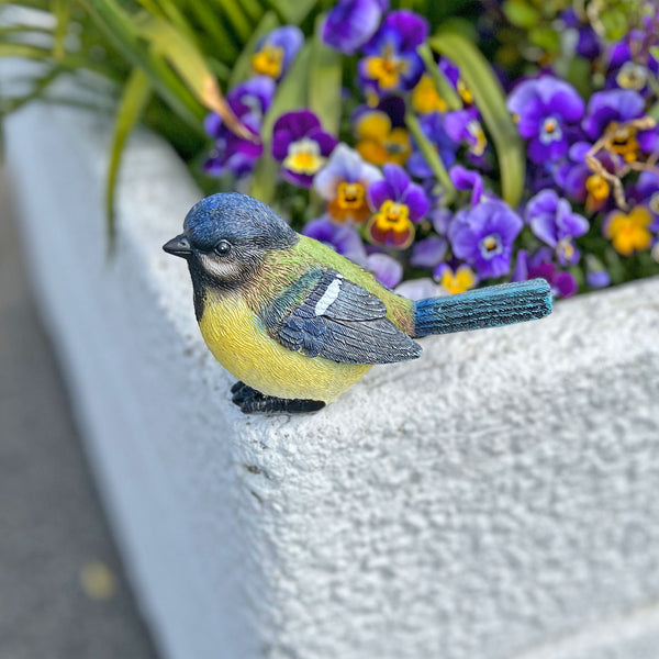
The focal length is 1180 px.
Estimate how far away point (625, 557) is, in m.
0.536
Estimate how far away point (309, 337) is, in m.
0.395
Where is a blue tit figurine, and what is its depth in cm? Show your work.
Location: (311, 309)
Edge pixels: (166, 249), (545, 315)
Size in pixels = √((545 − 166)² + (315 − 249)²) = 385 px
Actual size ≈ 13.0 cm
Depth = focal length × actual size / size in pixels = 1180 × 13.0 / 385 = 39.8 cm
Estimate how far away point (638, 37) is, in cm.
53.2
